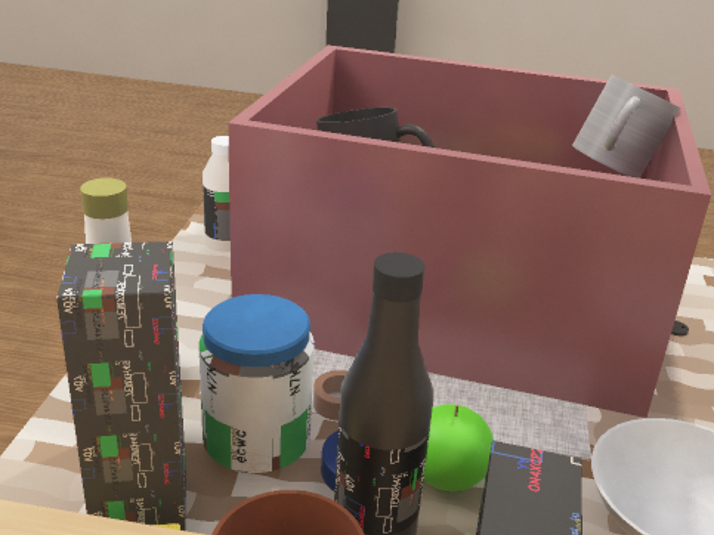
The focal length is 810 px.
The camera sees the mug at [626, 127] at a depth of 30.9 in.
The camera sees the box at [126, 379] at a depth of 19.8 in.
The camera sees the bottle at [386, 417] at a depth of 19.4 in.
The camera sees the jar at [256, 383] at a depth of 23.3 in.
